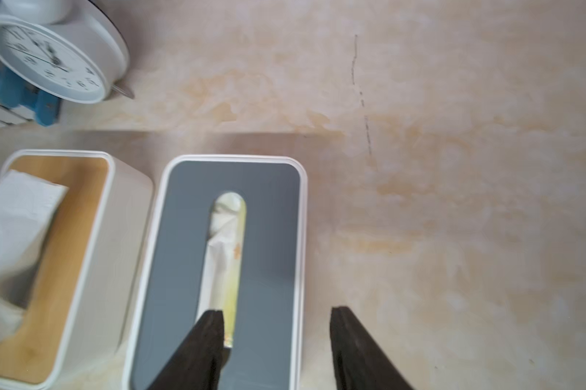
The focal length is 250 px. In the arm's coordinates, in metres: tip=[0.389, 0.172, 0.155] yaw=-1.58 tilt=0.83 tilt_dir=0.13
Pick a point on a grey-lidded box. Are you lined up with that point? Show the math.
Grey-lidded box: pixel (262, 238)
Where the gripper would land if lowered straight down: (291, 310)
Error right in the image ≈ -0.020 m
Error up in the image ≈ 0.047 m
Image right, in the arm's axes = (cos(yaw), sin(yaw)) = (cos(-1.58), sin(-1.58)) = (-0.009, -1.000)
Image up, in the arm's axes = (-sin(yaw), cos(yaw)) = (1.000, -0.009)
Move = error right · image right + error up · image up = -0.020 · (-0.009, -1.000) + 0.047 · (1.000, -0.009) = (0.047, 0.020) m
Goal = tip + move = (0.389, 0.172) + (0.047, 0.020) = (0.436, 0.192) m
Length of the move = √(0.047² + 0.020²) = 0.051 m
Lined up (within 0.02 m)? 0.051 ≥ 0.02, so no
